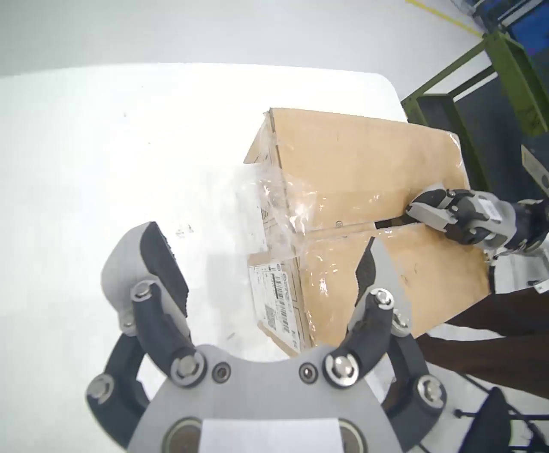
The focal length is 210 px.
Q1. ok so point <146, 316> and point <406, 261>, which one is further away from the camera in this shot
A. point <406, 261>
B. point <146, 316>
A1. A

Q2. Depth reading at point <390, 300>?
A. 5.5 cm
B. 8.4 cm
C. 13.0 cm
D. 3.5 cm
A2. B

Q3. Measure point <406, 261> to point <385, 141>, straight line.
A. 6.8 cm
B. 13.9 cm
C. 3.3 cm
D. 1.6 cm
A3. B

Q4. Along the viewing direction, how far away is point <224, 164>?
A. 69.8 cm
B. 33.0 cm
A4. B

